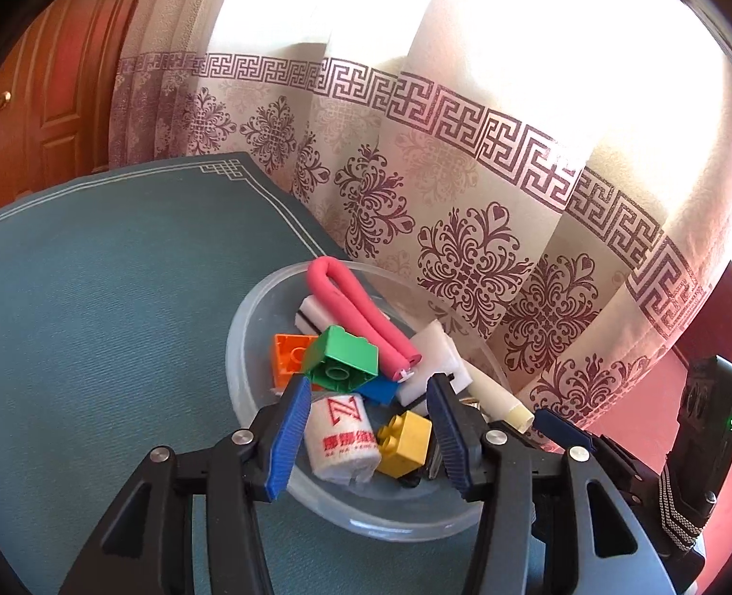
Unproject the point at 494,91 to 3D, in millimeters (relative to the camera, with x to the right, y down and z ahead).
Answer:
(108, -176, 186)

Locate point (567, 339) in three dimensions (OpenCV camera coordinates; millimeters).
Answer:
(192, 38, 230)

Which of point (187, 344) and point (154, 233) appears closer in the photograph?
point (187, 344)

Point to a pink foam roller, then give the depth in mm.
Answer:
[357,307], 202 mm

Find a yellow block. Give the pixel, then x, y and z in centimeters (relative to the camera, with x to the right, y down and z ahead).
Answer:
[406, 438], at (2.3, 8.0, 15.3)

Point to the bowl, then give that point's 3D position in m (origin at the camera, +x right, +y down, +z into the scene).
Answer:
(247, 321), at (-0.070, 0.014, 0.165)

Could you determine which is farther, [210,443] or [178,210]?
[178,210]

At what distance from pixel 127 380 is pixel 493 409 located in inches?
10.24

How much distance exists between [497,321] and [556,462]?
20.6 centimetres

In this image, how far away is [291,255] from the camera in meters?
0.296

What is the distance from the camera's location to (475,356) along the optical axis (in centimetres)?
26.3

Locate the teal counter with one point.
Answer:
(109, 297)

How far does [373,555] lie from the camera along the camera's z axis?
0.124 m

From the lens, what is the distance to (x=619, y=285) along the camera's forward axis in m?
0.182

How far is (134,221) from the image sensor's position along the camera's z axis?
0.245m

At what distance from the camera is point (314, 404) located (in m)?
0.146

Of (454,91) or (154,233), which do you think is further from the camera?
(154,233)

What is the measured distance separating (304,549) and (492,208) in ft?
0.881

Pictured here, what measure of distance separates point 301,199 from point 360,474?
337 mm

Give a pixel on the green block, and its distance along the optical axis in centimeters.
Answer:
(341, 358), 14.7 centimeters

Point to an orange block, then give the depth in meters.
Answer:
(288, 357), 0.175 meters

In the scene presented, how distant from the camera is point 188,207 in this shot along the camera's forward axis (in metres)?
0.297

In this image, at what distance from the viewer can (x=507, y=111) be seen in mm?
176
